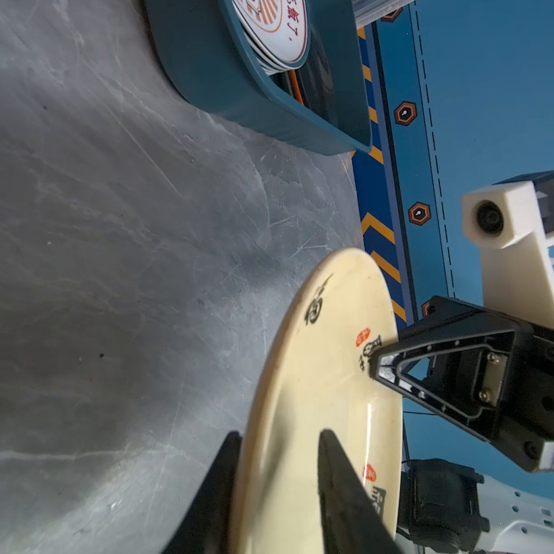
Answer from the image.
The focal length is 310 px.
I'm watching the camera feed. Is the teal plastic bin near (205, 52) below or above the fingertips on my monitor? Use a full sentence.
The teal plastic bin near (205, 52) appears above the fingertips in the 2D image.

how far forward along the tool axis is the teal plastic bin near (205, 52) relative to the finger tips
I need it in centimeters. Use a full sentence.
Along the gripper's pointing direction, the teal plastic bin near (205, 52) lies ahead of the fingertips by 15.6 cm.

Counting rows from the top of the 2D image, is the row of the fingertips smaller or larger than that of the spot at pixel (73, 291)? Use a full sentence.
The row number is larger for the fingertips.

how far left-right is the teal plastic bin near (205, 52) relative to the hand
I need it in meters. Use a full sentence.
The side-to-side move that centers the gripper on the teal plastic bin near (205, 52) is 0.042 m left.

